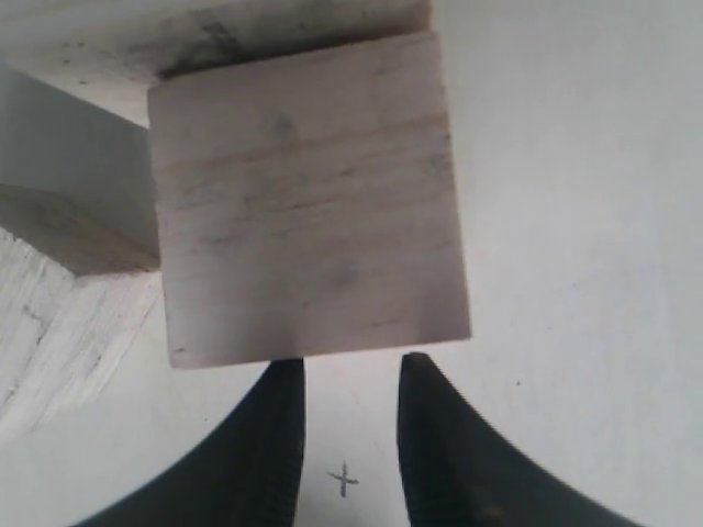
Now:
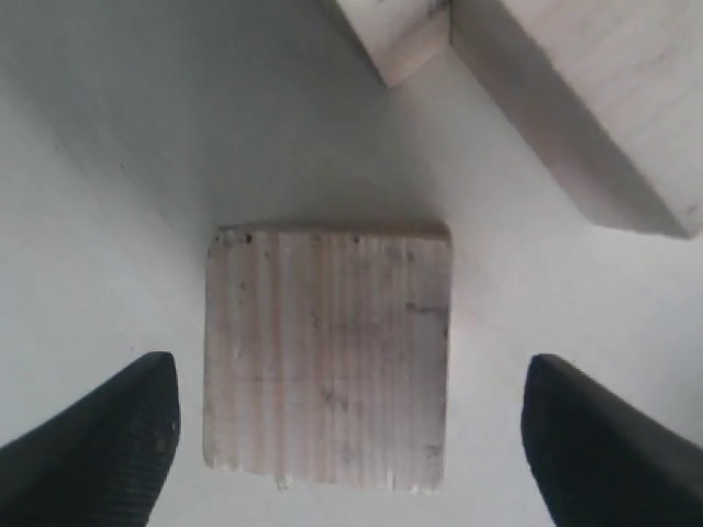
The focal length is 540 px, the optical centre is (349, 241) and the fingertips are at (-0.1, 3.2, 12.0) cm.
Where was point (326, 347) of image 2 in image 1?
out of view
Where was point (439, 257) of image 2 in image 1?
[60, 289]
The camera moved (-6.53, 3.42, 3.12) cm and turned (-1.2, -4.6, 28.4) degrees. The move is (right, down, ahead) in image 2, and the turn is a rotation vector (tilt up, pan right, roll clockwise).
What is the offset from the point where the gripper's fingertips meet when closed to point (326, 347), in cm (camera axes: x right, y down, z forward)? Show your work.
In image 1: out of view, so can't triangulate
Depth by eye ≈ 10.6 cm
Right of the camera = (x - centre x) * depth / focal length = (326 - 349) * 10.6 / 540 = -0.5 cm
Down from the camera = (y - centre y) * depth / focal length = (347 - 241) * 10.6 / 540 = 2.1 cm
From the fingertips = (right, down, depth) - fingertips = (-0.5, 2.1, 10.6) - (-0.1, 3.2, 12.0) = (-0.4, -1.1, -1.4) cm
Would closing now pinch that exact spot? maybe
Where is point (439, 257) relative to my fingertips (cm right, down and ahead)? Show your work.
In image 1: (60, 289)
Lens distortion: small
Without the rotation = (60, 289) rotated by (1.2, 4.6, -28.4) degrees = (165, 393)
Disparity in x = 165 - 439 = -274 px
Pixels from centre = 165 - 349 = -184 px
Depth = (focal length * move right - pixels from centre * move ahead) / disparity = (540 * (-6.53) - (-184) * 3.12) / (-274) = (-3526.2 - (-574.08)) / (-274) = -2952.12 / (-274) = 10.8 cm
Right of the camera = (x - centre x) * depth / focal length = (439 - 349) * 10.8 / 540 = 1.8 cm
Down from the camera = (y - centre y) * depth / focal length = (257 - 241) * 10.8 / 540 = 0.3 cm
From the fingertips = (right, down, depth) - fingertips = (1.8, 0.3, 10.8) - (-0.1, 3.2, 12.0) = (1.9, -2.9, -1.2) cm
Would closing now pinch that exact spot? no
